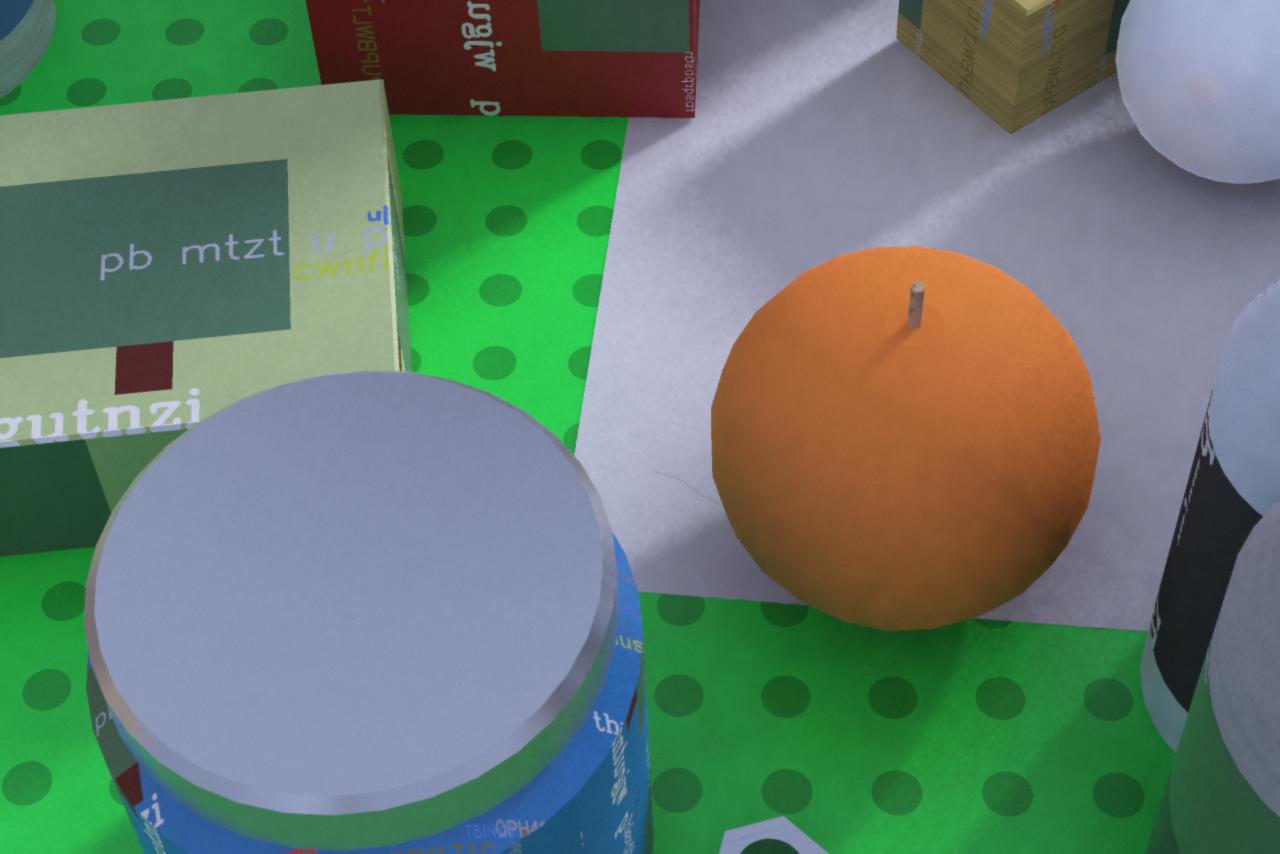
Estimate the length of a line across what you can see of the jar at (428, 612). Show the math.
True span ≈ 8.7 cm
Opposite edges: (84, 612), (640, 612)
Apparent span = 640 − 84 = 556 px
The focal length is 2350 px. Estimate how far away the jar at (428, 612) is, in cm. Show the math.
Depth = focal length × true span ÷ apparent span = 2350 × 8.7 ÷ 556 = 36.8 cm
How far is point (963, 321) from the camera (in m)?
0.423
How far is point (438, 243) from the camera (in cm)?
52.8
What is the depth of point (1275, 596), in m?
0.325
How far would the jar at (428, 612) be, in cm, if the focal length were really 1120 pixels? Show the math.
Depth = focal length × true span ÷ apparent span = 1120 × 8.7 ÷ 556 = 17.5 cm
